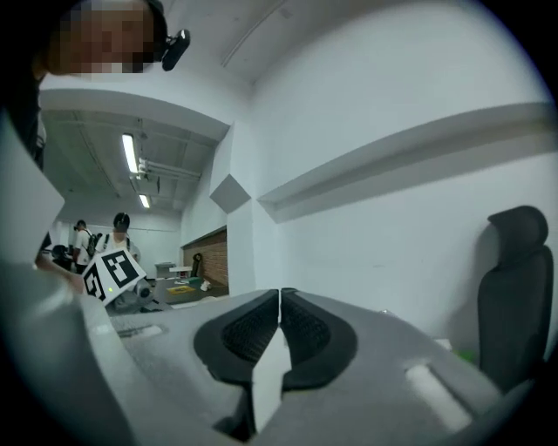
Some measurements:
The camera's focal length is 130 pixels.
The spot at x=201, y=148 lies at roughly 2239 mm from the camera.
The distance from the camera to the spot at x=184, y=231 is 3800 mm.
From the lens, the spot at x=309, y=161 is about 567 mm away.
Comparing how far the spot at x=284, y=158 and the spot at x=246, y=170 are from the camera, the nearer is the spot at x=284, y=158.
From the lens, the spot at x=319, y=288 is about 641 mm away.
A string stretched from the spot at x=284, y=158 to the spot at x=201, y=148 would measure 2520 mm.
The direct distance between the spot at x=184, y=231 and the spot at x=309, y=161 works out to 4652 mm.
